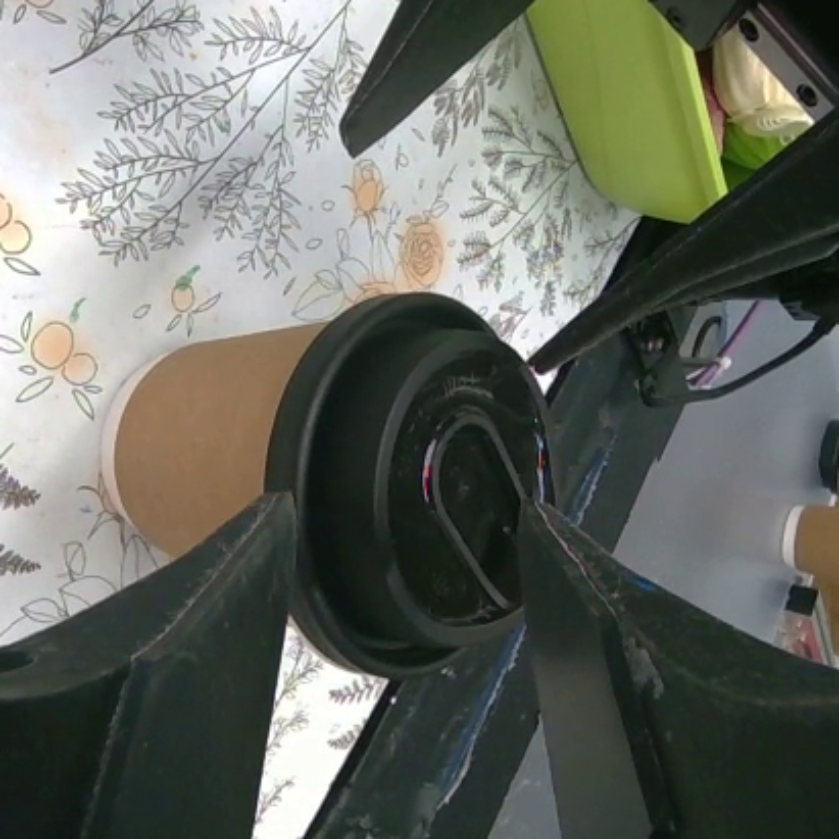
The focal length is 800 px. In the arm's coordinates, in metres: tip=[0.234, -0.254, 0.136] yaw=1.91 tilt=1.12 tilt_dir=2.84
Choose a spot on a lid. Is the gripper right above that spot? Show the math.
Lid: at (409, 443)
Going straight down, the gripper lands at: (354, 508)
Gap right in the image: about 0.012 m
Gap up in the image: about 0.012 m
Image right, in the arm's axes = (cos(yaw), sin(yaw)) = (cos(1.91), sin(1.91)) = (-0.333, 0.943)
Image up, in the arm's axes = (-sin(yaw), cos(yaw)) = (-0.943, -0.333)
Move = gap right * image right + gap up * image up = 0.012 * (-0.333, 0.943) + 0.012 * (-0.943, -0.333) = (-0.015, 0.007) m
Target = tip + move = (0.234, -0.254) + (-0.015, 0.007) = (0.219, -0.247) m
Distance to move = sqrt((-0.015)^2 + 0.007^2) = 0.017 m
Lined up (within 0.02 m)? 0.017 < 0.02, so yes
